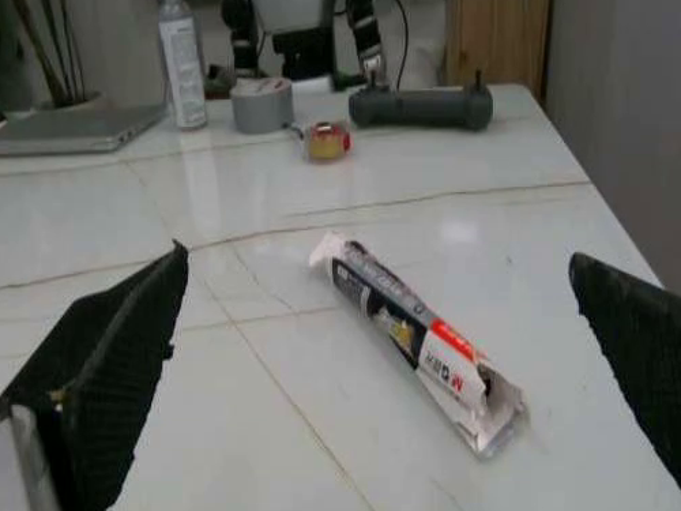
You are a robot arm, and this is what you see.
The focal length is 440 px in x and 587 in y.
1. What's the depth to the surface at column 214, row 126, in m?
0.774 m
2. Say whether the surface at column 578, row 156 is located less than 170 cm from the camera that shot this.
yes
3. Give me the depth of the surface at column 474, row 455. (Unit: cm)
24.9 cm
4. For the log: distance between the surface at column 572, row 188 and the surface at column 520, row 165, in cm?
7.1 cm
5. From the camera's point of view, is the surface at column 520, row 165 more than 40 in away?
no
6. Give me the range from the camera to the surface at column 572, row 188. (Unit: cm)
48.0 cm
